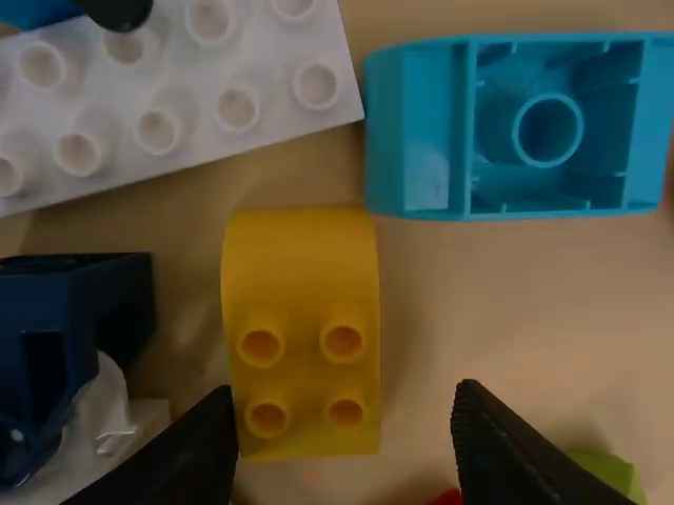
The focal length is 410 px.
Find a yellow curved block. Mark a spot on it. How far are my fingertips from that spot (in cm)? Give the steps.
Where the fingertips would meet: pixel (348, 405), depth ≈ 9.5 cm
Yellow curved block: pixel (300, 245), depth ≈ 8.5 cm
Forward = object depth − fingertip depth = 8.5 − 9.5 = -1.0 cm
Right of the fingertips ≈ -1.0 cm
Down from the fingertips ≈ -3.7 cm
Straight-line distance = √(forward² + right² + down²) = √((-1.0)² + (-1.0)² + (-3.7)²) = 4.0 cm
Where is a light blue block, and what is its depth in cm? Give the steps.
Location: (421, 130)
Edges: (517, 35), (521, 218)
Size in the image = √((521 − 517)² + (218 − 35)²) = 183 px
Actual size ≈ 3.1 cm
Distance from the camera = focal length × actual size / size in the image = 410 × 3.1 / 183 = 6.9 cm
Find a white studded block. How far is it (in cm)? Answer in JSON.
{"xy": [159, 120], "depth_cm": 8.1}
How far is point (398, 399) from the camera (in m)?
0.113
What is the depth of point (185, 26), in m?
0.077
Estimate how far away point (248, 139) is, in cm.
8.4
